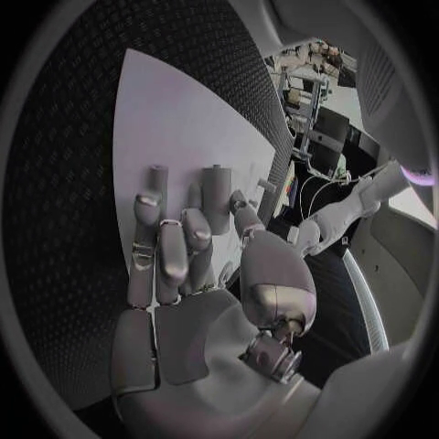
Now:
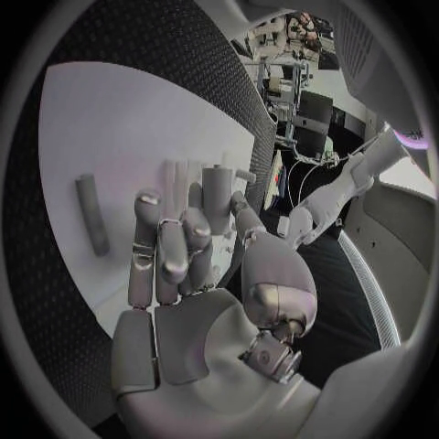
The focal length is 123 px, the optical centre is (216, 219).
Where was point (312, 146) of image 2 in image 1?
[325, 162]
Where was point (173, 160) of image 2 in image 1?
[216, 164]
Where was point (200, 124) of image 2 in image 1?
[238, 137]
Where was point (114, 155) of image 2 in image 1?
[176, 152]
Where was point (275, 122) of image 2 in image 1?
[294, 136]
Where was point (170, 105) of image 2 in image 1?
[219, 118]
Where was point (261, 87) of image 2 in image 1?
[281, 98]
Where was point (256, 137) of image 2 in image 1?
[275, 149]
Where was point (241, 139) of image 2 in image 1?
[263, 150]
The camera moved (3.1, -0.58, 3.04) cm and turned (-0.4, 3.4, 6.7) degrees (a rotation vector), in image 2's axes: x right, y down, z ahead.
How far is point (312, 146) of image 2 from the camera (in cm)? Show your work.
In image 1: (325, 162)
Lens distortion: too large to triangulate
Depth by eye ≈ 87.1 cm
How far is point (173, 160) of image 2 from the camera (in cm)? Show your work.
In image 1: (216, 164)
Lens distortion: too large to triangulate
Depth by eye ≈ 12.3 cm
